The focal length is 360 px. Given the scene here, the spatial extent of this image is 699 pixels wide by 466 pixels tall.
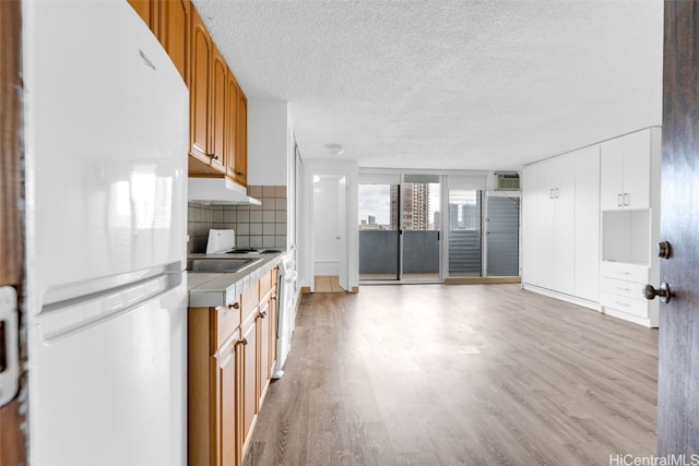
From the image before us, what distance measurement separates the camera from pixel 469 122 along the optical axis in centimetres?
392

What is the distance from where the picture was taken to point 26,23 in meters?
0.40

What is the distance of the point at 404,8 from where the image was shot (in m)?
1.83

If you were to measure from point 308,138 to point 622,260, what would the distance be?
174 inches

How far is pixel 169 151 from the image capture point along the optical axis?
87 centimetres

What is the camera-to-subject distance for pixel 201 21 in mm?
1934

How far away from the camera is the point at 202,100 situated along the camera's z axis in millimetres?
1969

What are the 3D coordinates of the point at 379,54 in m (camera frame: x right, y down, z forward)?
(0.20, -1.16, 2.33)

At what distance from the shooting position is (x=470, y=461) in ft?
5.52

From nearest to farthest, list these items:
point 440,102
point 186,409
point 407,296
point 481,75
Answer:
point 186,409 → point 481,75 → point 440,102 → point 407,296

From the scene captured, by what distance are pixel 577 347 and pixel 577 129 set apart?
2.45 meters

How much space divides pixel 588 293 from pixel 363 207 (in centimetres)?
391

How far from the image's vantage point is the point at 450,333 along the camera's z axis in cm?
374

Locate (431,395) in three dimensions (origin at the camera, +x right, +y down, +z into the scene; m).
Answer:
(0.54, 1.06, 2.34)

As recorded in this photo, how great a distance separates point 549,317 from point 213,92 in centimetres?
444

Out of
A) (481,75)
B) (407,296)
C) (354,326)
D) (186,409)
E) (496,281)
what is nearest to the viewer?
(186,409)

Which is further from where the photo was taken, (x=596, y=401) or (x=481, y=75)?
(x=481, y=75)

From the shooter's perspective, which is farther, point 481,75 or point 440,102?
point 440,102

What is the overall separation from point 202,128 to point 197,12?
22.9 inches

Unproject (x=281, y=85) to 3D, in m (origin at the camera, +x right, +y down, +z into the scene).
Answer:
(-0.54, -1.18, 2.87)

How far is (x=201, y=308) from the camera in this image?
44.9 inches

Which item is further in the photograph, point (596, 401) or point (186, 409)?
point (596, 401)

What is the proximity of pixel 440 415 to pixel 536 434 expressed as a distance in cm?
50
